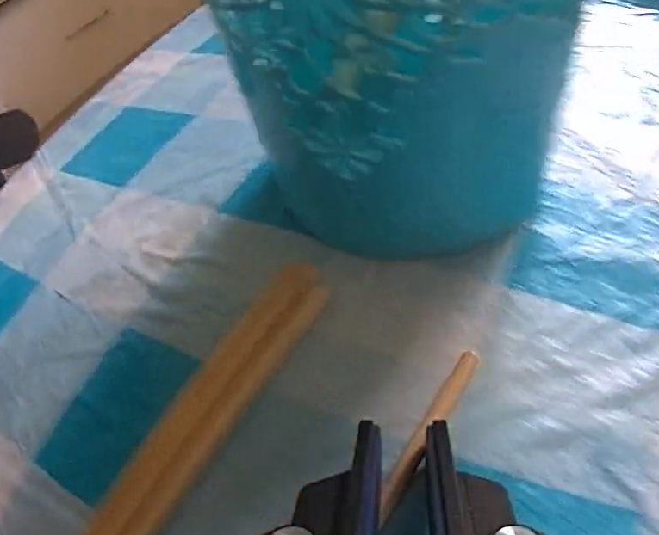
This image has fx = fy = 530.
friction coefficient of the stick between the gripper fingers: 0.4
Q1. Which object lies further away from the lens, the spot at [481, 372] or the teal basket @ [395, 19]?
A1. spot at [481, 372]

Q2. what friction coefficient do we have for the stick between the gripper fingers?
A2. The friction coefficient given for that stick is 0.4.

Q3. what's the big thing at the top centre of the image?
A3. It's a teal bucket-like container with a textured pattern on its side.

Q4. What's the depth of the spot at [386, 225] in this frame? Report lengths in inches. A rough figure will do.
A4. 6

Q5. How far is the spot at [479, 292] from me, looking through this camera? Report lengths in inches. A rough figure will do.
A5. 6

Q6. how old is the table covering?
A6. can't tell from the photo

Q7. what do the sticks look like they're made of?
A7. They look like they're made of wood.

